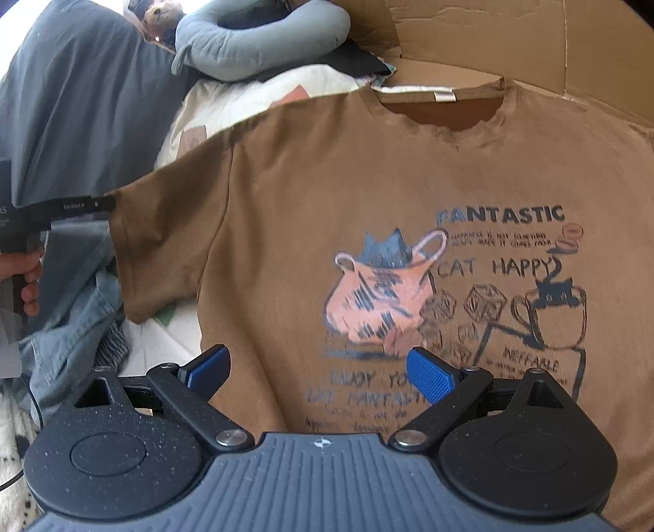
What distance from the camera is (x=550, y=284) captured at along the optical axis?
6.91 inches

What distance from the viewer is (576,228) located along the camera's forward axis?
0.582 feet

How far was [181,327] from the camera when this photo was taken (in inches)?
11.12

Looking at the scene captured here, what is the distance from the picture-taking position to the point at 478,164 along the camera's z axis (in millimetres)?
241

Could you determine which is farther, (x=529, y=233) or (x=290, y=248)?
(x=290, y=248)

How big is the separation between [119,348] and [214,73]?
0.424m

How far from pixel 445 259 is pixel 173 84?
0.490 m

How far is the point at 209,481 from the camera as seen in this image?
0.141 ft

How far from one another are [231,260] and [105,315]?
18.9 cm

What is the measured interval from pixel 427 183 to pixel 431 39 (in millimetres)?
342

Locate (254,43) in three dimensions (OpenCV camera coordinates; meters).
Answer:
(-0.098, -0.336, 0.332)

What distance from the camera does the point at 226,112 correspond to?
0.370 meters

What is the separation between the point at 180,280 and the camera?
0.291m

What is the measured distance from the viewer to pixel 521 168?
21.8 centimetres

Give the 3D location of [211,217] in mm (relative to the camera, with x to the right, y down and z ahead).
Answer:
(-124, -66, 315)

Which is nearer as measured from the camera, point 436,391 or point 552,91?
point 436,391
